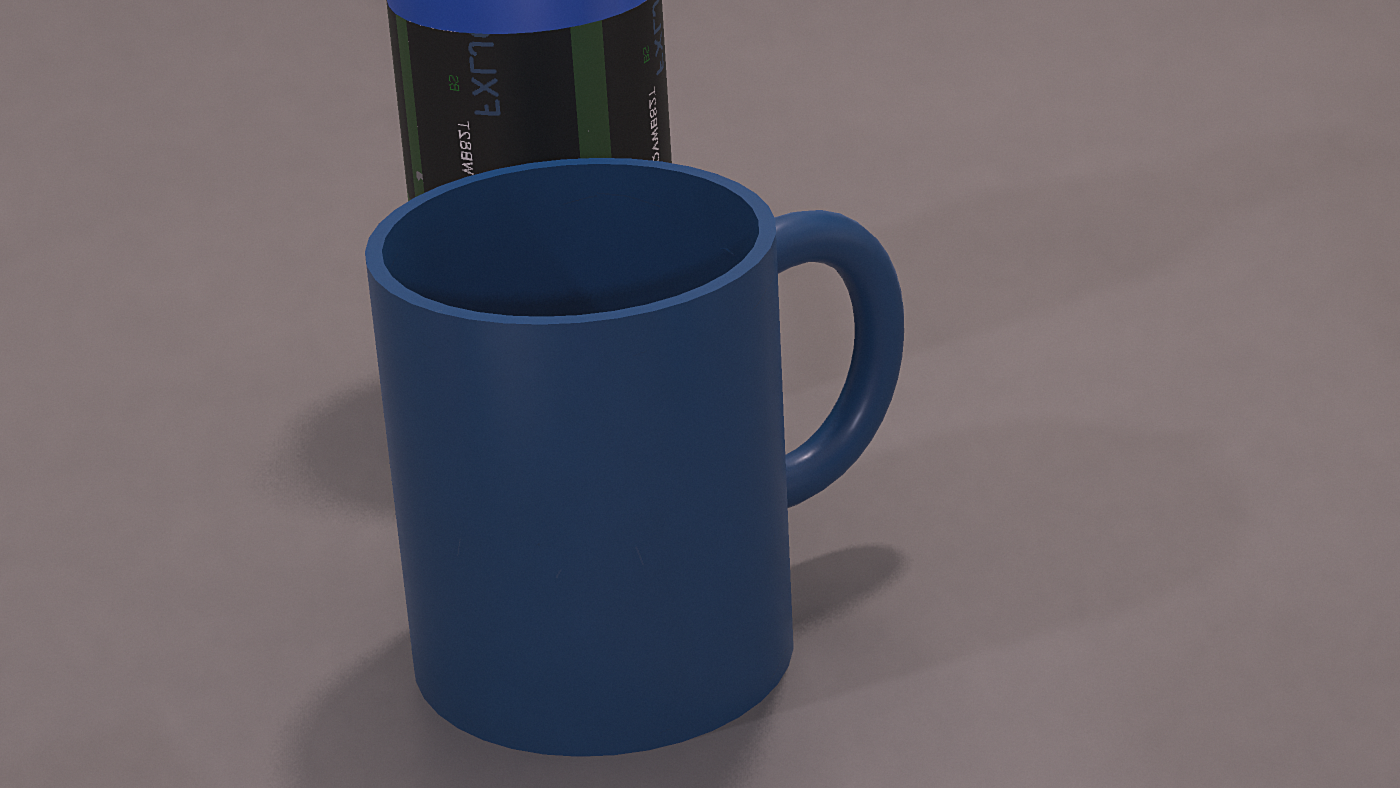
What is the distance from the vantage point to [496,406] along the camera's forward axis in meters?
0.45

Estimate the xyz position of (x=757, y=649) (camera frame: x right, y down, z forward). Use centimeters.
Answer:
(1.0, 4.6, 48.9)

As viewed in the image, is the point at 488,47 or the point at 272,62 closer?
the point at 488,47

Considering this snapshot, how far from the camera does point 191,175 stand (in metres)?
0.74

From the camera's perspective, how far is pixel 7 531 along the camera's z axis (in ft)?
1.86

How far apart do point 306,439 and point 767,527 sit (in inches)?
5.99

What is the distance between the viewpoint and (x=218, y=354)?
2.096 feet

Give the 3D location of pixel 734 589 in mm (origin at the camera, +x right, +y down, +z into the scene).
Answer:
(6, 35, 479)

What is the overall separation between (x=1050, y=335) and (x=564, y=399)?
20.5cm

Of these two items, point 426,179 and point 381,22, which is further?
point 381,22

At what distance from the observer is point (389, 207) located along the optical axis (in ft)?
2.34

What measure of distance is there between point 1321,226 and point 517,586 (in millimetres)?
287

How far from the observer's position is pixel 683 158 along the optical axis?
734 millimetres

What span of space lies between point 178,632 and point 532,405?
11.6cm

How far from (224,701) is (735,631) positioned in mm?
99

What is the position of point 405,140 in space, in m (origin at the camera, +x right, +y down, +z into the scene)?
(-0.062, -0.054, 0.568)

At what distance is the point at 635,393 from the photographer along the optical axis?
45.1cm

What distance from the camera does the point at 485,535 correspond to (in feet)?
1.53

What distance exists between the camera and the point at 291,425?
0.60 m

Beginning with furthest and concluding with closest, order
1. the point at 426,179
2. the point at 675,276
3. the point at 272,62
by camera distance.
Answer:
the point at 272,62, the point at 426,179, the point at 675,276

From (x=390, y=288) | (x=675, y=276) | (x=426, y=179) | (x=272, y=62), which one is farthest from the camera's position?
(x=272, y=62)

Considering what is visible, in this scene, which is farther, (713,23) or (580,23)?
(713,23)

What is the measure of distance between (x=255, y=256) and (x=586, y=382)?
0.859 ft
